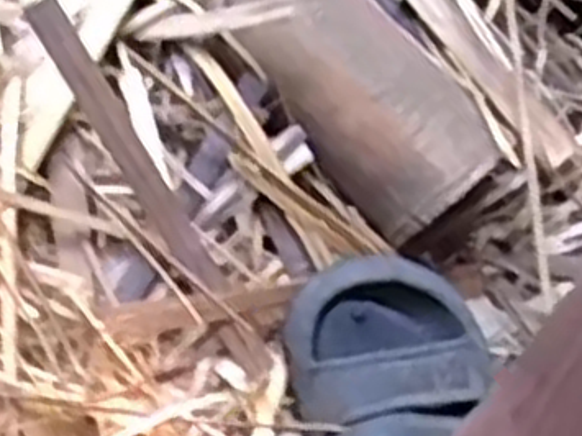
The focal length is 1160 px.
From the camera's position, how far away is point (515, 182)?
2.145ft

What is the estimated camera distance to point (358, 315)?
605 millimetres

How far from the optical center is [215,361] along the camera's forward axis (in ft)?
1.981

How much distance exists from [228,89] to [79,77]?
0.318ft

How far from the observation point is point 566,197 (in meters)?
0.647

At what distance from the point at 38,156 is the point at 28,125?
0.017 m

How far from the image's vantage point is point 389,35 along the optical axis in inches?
24.91

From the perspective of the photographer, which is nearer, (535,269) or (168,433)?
(168,433)

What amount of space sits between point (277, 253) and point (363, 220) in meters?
0.048

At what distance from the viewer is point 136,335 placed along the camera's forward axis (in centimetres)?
57.1

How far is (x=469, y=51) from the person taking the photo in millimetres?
653

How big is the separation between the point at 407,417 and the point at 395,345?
0.134 feet

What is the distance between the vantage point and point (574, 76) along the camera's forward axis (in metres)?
0.665

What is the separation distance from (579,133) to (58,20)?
1.003ft

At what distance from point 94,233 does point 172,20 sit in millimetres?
116

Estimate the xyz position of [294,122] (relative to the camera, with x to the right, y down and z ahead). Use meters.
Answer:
(0.001, -0.049, 0.607)

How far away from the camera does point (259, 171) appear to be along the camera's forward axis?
601mm

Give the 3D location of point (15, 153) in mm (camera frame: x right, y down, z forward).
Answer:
(-135, -32, 562)

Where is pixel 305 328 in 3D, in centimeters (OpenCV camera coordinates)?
(0.7, 5.7, 60.1)
